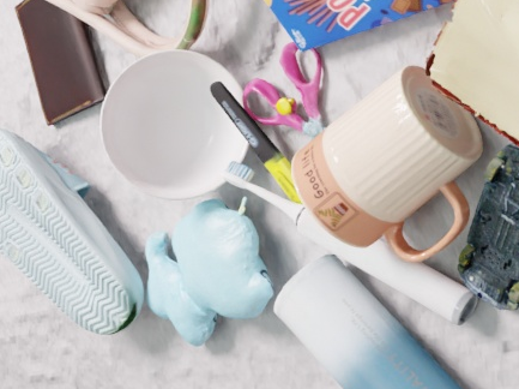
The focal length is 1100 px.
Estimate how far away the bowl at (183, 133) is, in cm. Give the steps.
Edge pixels: (174, 49), (174, 200)
Physical span: about 12.1 cm
Apparent span = 200 - 49 = 151 px
Depth = focal length * physical span / apparent span = 1100 * 12.1 / 151 = 88.1 cm
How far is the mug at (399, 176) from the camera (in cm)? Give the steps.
Edge pixels: (329, 232), (472, 115)
Physical span: about 12.5 cm
Apparent span = sqrt((472 - 329)^2 + (232 - 115)^2) = 185 px
Depth = focal length * physical span / apparent span = 1100 * 12.5 / 185 = 74.3 cm
